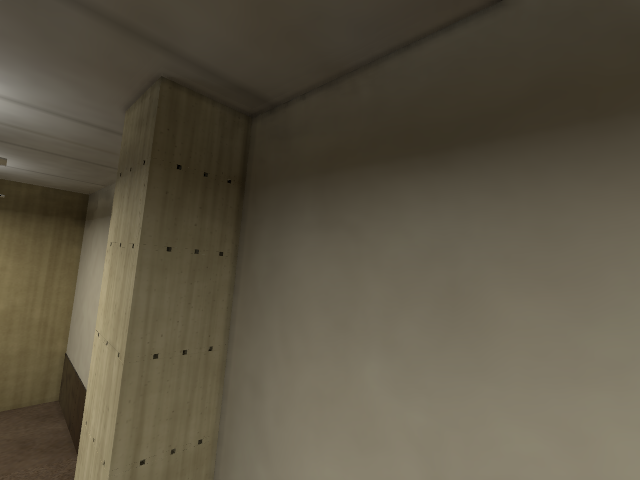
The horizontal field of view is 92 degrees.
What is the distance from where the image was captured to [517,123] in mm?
841

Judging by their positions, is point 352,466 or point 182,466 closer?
point 352,466

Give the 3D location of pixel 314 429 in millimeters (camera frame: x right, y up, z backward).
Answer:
(-21, -737, -1212)

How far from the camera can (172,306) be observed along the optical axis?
1.498 m

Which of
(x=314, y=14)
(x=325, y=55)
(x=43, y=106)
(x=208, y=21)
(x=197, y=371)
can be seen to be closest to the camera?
(x=314, y=14)

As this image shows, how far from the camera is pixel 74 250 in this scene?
5.033 meters

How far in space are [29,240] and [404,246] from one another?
230.88 inches

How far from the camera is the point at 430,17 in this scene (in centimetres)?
98.9

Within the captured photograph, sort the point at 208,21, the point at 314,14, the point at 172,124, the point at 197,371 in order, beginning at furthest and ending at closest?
1. the point at 197,371
2. the point at 172,124
3. the point at 208,21
4. the point at 314,14

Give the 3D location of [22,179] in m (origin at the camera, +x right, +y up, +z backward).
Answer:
(-4.147, 0.843, -4.346)

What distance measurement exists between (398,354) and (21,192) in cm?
596.1

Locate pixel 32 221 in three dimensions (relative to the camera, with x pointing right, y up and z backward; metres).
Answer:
(-4.310, 0.277, -4.674)

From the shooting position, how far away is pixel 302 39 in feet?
3.728

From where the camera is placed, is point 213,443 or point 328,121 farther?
point 213,443

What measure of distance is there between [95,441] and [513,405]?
5.997ft

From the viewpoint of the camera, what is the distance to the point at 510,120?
854 mm

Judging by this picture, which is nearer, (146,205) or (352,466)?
(352,466)

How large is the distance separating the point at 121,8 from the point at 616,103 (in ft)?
4.843

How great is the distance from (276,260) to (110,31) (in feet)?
3.646

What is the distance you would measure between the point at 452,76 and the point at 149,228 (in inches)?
53.40

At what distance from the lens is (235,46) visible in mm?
1206

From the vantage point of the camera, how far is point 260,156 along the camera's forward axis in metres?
1.702

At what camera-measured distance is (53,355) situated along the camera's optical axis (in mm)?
4860
